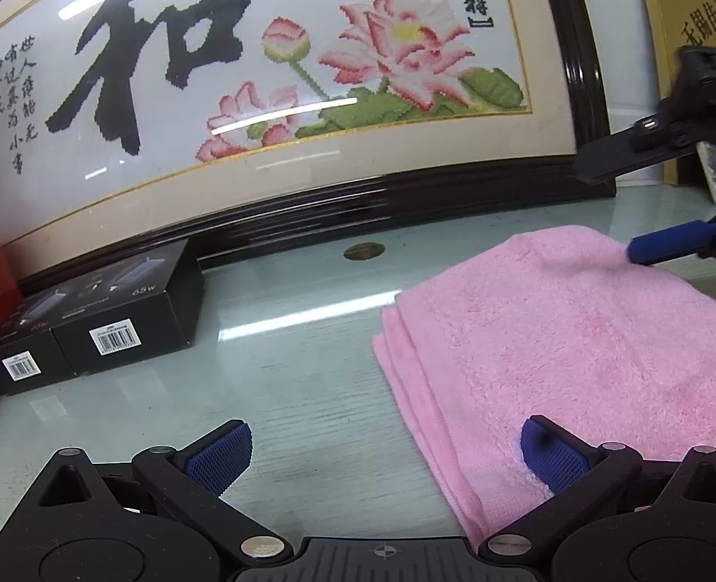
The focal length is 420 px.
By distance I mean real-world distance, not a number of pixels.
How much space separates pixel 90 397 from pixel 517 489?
269 mm

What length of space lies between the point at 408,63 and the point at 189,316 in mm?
290

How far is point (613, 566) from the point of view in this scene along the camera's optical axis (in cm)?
4.4

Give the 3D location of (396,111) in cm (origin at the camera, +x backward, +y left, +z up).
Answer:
(-35.9, -3.3, 16.6)

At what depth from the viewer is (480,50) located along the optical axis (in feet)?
1.13

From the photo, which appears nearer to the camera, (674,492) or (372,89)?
(674,492)

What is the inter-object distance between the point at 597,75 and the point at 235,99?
1.186 feet

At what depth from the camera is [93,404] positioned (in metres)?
0.23

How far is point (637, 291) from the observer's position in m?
0.17

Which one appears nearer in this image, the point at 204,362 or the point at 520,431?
the point at 520,431

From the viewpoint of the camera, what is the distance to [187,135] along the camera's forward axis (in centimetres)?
35.3

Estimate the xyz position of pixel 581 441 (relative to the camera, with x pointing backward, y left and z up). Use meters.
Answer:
(-0.100, -0.063, -0.042)

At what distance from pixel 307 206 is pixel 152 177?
0.16 meters

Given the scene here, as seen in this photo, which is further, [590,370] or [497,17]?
[497,17]

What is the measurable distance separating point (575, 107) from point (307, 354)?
35.3 centimetres

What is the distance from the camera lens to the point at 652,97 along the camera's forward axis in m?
0.41

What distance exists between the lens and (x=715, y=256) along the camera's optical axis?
6.68 inches

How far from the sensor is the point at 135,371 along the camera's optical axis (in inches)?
10.25

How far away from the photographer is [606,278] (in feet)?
0.62

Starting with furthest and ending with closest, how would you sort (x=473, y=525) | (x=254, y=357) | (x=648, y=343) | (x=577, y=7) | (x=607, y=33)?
(x=607, y=33) → (x=577, y=7) → (x=254, y=357) → (x=648, y=343) → (x=473, y=525)

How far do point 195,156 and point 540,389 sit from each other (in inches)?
13.71

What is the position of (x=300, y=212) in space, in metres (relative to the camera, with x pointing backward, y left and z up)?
(-0.373, 0.052, 0.072)

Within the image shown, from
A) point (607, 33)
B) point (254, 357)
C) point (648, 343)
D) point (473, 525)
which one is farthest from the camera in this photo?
point (607, 33)
